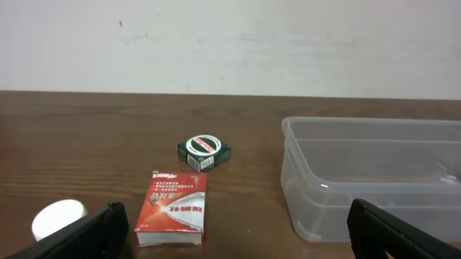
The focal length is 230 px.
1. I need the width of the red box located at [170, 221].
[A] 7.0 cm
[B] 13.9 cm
A
